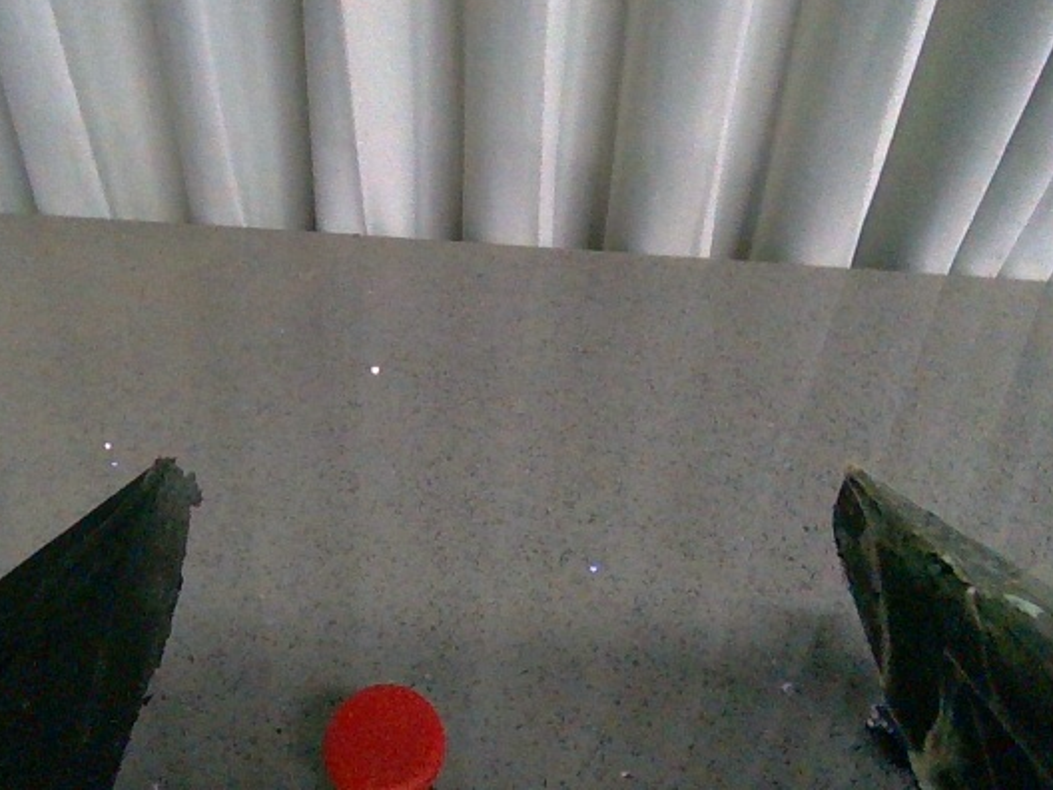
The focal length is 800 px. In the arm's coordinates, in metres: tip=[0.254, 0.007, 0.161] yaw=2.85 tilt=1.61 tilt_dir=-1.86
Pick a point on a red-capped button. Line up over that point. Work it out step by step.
Red-capped button: at (385, 735)
Spot straight below the gripper: below the image
Gap right in the image: about -0.019 m
Gap up in the image: about 0.076 m
Image right, in the arm's axes = (cos(yaw), sin(yaw)) = (cos(2.85), sin(2.85)) = (-0.958, 0.287)
Image up, in the arm's axes = (-sin(yaw), cos(yaw)) = (-0.287, -0.958)
Move = gap right * image right + gap up * image up = -0.019 * (-0.958, 0.287) + 0.076 * (-0.287, -0.958) = (-0.004, -0.078) m
Target = tip + move = (0.254, 0.007) + (-0.004, -0.078) = (0.250, -0.071) m
Length of the move = sqrt((-0.004)^2 + (-0.078)^2) = 0.078 m
Lined up to begin with (within 0.02 m)? 0.078 >= 0.02, so no
